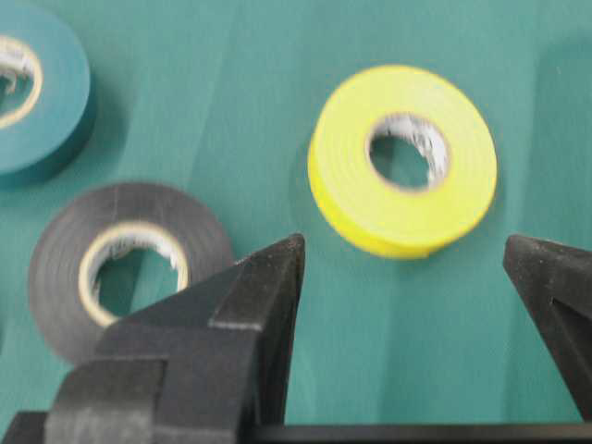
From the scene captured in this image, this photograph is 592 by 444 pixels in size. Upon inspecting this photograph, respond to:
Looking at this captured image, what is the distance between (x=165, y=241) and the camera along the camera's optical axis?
0.217 metres

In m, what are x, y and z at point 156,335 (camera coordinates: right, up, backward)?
(-0.019, -0.015, -0.086)

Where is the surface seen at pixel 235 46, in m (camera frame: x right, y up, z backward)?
(-0.025, 0.081, -0.265)

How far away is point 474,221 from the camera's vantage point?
0.770 feet

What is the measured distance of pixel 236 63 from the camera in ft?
0.863

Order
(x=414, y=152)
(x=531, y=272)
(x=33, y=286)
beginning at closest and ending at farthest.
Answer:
1. (x=531, y=272)
2. (x=33, y=286)
3. (x=414, y=152)

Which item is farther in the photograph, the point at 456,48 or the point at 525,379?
the point at 456,48

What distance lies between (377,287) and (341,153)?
0.183 feet

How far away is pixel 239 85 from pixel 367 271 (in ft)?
0.319

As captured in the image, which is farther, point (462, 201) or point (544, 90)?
point (544, 90)

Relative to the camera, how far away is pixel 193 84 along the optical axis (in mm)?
257

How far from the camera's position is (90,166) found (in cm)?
24.0

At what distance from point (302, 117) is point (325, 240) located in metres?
0.056

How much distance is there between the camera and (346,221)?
0.232 meters

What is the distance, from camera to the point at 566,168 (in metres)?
0.270

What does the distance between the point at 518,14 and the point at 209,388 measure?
0.278m

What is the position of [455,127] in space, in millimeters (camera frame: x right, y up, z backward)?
(67, 42, -246)

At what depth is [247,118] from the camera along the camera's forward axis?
0.840 feet

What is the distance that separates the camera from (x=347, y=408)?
22.6cm

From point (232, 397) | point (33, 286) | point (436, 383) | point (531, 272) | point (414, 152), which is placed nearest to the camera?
point (232, 397)

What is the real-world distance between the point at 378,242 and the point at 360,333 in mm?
36

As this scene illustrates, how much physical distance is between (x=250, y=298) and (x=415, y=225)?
0.456 feet

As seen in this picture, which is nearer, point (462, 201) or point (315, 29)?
point (462, 201)
